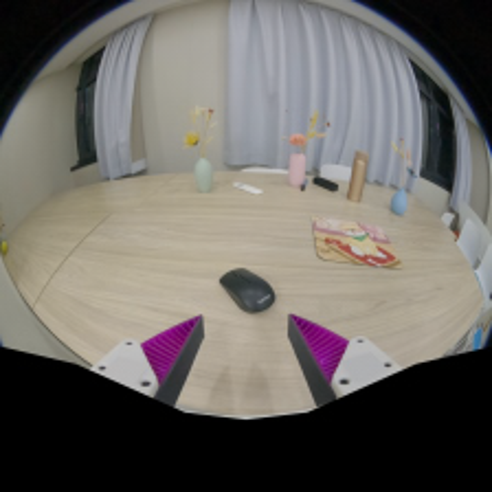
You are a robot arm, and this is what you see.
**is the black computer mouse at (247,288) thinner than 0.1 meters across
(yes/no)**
yes

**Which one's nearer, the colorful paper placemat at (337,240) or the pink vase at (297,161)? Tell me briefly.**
That's the colorful paper placemat.

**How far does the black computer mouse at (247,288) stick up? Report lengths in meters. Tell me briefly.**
It's 0.032 meters tall.

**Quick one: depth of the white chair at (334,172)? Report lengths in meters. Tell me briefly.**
It's about 1.218 meters away.

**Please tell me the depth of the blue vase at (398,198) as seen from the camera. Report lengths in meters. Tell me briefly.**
That's 0.592 meters.

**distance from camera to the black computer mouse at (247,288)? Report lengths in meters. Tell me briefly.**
Roughly 0.306 meters from the viewpoint.

